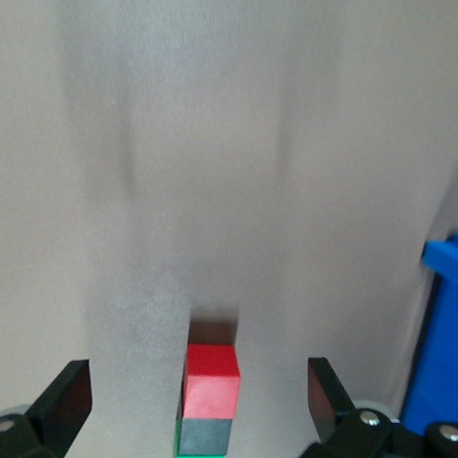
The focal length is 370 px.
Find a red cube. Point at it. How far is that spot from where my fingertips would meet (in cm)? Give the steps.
Where the fingertips would meet: pixel (199, 365), depth: about 16.4 cm
Red cube: pixel (212, 377), depth: about 23.7 cm
Ahead = object depth - fingertip depth = 23.7 - 16.4 = 7.3 cm
Right of the fingertips: about 0.4 cm
Down from the fingertips: about 3.5 cm
Total distance = sqrt(ahead^2 + right^2 + down^2) = sqrt(7.3^2 + 0.4^2 + 3.5^2) = 8.1 cm
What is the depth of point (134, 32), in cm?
20.7
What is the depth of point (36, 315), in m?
0.252
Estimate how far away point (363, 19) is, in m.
0.218
